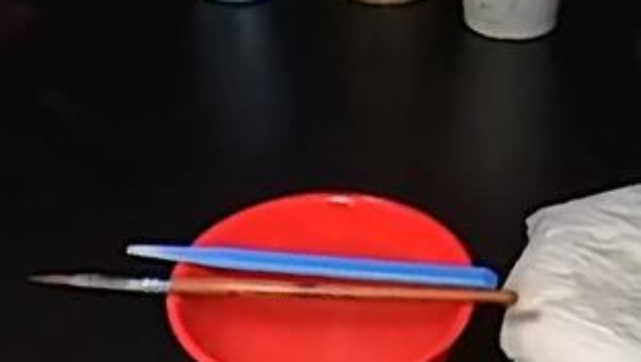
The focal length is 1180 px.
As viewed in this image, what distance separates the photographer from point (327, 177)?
0.73m

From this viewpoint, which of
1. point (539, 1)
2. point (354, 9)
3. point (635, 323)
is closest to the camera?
point (635, 323)

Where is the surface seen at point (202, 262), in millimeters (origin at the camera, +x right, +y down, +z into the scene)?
(-44, 31, 447)

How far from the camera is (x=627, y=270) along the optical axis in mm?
454

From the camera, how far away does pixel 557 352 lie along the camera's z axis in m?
0.43

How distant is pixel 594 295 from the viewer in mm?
443

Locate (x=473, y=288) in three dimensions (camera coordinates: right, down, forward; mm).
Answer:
(55, 39, 422)

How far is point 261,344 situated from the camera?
0.45 meters

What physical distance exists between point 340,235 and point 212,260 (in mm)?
55

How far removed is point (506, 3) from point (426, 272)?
0.28 m

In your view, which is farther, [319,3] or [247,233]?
[319,3]

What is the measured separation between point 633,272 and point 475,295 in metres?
0.07

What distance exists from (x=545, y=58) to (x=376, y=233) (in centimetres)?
26.4

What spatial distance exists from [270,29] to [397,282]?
0.34 meters

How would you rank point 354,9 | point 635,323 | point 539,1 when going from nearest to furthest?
point 635,323
point 539,1
point 354,9

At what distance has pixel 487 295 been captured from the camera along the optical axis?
41.9 centimetres

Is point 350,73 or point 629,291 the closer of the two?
point 629,291

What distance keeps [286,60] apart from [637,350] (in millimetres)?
373

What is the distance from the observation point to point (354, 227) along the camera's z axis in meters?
0.47

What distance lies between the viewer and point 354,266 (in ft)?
1.43

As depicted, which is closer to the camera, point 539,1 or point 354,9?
point 539,1

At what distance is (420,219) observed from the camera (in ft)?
1.52

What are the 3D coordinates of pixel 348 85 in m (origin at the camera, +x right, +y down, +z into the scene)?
(0.017, -0.058, 0.726)
